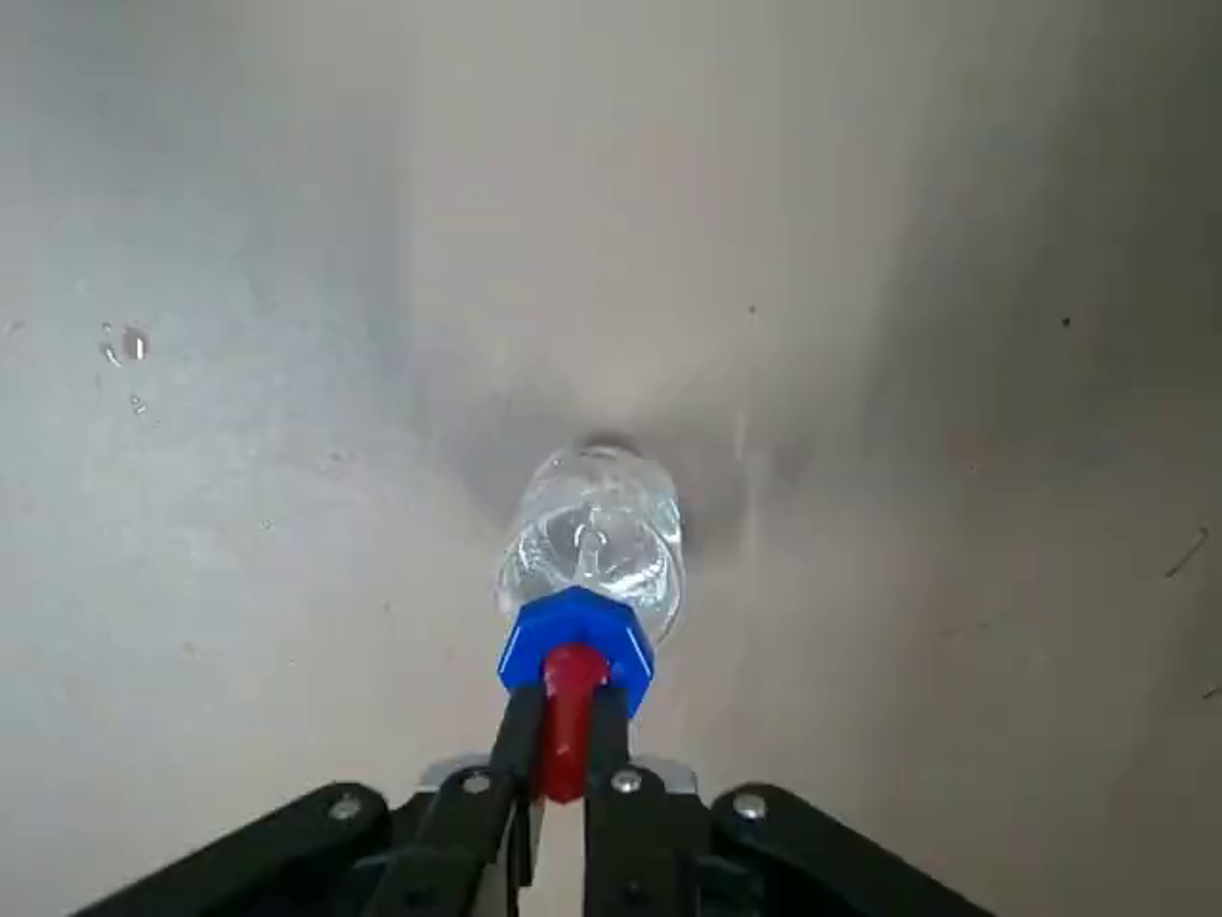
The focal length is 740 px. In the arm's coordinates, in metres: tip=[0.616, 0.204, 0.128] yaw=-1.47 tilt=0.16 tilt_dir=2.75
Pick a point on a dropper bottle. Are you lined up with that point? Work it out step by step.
Dropper bottle: pixel (587, 556)
Where the gripper would land: (615, 527)
Error right in the picture ≈ -0.002 m
Error up in the picture ≈ 0.018 m (measured parallel to the ground, though from here the point appears below the landing spot)
Picture right, in the arm's axes = (cos(yaw), sin(yaw)) = (cos(-1.47), sin(-1.47)) = (0.101, -0.995)
Picture up, in the arm's axes = (-sin(yaw), cos(yaw)) = (0.995, 0.101)
Move = error right × picture right + error up × picture up = -0.002 × (0.101, -0.995) + 0.018 × (0.995, 0.101) = (0.018, 0.004) m
New position = tip + move = (0.616, 0.204) + (0.018, 0.004) = (0.634, 0.208) m
Distance to move = √(0.018² + 0.004²) = 0.018 m
Lined up (within 0.02 m)? 0.018 < 0.02, so yes
